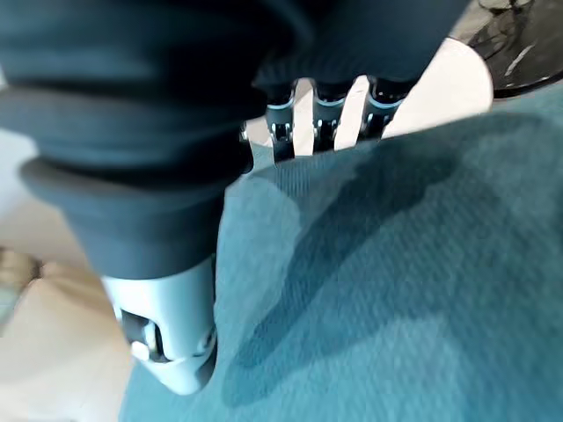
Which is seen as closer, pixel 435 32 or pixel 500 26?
pixel 435 32

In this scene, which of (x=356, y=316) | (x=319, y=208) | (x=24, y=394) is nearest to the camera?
(x=356, y=316)

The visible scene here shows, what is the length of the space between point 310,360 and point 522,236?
0.069 metres

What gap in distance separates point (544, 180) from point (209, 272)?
93mm

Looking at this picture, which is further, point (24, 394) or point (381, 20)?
point (24, 394)

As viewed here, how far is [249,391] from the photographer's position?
10.0 centimetres

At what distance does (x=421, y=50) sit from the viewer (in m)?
0.069

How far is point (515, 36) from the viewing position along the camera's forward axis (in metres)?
0.704

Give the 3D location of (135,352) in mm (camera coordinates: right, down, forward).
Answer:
(-43, 41, 89)

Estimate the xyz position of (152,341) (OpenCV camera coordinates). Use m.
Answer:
(-0.035, 0.035, 0.084)

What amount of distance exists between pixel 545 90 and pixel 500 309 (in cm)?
7.3

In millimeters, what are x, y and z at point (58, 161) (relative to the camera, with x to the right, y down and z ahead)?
(-42, -13, 54)

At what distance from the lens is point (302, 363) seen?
0.092m

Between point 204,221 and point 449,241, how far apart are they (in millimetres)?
72

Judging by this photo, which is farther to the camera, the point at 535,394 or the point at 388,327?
the point at 388,327

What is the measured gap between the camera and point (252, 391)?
0.100 m

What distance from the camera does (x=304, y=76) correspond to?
7.2cm

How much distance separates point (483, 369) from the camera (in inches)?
2.65

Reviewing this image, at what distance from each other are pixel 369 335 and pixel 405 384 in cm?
1.5

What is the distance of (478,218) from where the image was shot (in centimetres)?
8.0

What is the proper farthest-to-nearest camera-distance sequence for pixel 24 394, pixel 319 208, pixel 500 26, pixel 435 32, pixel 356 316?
pixel 500 26 → pixel 24 394 → pixel 319 208 → pixel 356 316 → pixel 435 32

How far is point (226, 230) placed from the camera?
0.429ft
